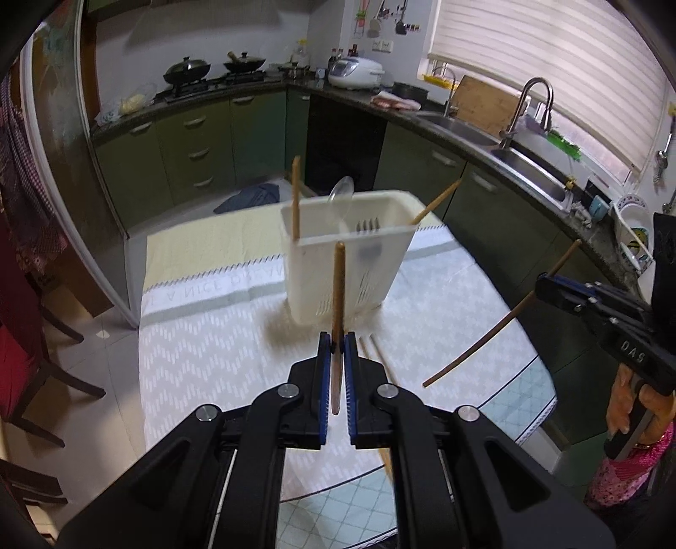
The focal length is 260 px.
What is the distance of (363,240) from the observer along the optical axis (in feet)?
0.81

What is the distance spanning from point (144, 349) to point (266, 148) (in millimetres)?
1697

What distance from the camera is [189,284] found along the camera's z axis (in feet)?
1.21

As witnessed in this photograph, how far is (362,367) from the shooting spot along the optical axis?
0.300 ft

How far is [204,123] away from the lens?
1210 mm

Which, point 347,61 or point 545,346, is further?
point 347,61

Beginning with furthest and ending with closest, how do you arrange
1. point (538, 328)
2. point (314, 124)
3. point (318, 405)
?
1. point (314, 124)
2. point (538, 328)
3. point (318, 405)

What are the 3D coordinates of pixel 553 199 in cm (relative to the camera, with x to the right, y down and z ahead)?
(74.5, -26.6, 62.7)

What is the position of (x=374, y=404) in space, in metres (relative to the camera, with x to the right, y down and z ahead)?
(0.012, 0.040, 0.075)

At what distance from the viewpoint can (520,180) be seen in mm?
661

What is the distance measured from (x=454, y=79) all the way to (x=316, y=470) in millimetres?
1706

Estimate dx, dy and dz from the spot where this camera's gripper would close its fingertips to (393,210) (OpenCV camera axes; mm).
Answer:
(68, -114, 167)

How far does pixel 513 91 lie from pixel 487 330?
53.30 inches

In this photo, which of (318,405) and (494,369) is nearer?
(318,405)

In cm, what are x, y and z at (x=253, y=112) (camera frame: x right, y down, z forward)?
(-52.7, -105.0, 135.9)

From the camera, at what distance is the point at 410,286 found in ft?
1.36

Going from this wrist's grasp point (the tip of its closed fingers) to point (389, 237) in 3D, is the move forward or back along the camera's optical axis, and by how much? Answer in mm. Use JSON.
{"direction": "forward", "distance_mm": 127}

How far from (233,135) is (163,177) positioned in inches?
20.57

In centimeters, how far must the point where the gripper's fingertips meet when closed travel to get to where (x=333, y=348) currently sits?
0.9

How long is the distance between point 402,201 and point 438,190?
76.1 centimetres

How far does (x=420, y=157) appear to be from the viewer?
3.028 ft

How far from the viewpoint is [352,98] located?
1046 millimetres

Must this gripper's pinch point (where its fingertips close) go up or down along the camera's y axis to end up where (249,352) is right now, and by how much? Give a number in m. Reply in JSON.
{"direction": "down", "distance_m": 0.063}

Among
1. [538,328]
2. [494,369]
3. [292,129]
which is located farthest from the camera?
[292,129]

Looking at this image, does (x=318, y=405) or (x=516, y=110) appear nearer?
(x=318, y=405)

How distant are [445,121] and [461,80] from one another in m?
0.38

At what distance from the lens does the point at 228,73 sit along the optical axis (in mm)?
1334
